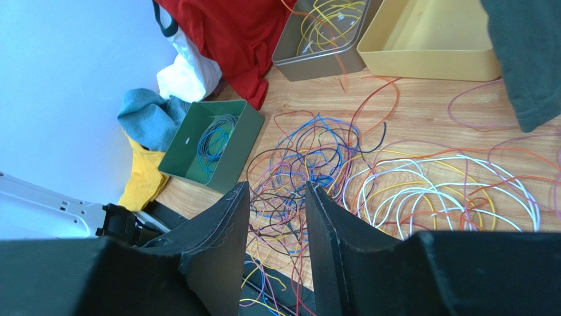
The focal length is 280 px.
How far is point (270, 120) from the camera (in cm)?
57.6
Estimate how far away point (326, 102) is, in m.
0.501
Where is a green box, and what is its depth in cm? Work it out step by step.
Position in the image: (180, 165)
Opposite edges: (194, 182), (230, 101)
Apparent size = √((230 − 194)² + (182 − 101)²) = 89 px
Actual size ≈ 20.1 cm
Depth = focal length × actual size ÷ apparent size = 280 × 20.1 ÷ 89 = 63.2 cm
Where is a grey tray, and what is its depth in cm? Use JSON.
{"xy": [316, 65], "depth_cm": 51.1}
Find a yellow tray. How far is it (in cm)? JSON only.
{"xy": [425, 41], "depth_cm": 43.0}
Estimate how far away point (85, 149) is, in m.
0.734
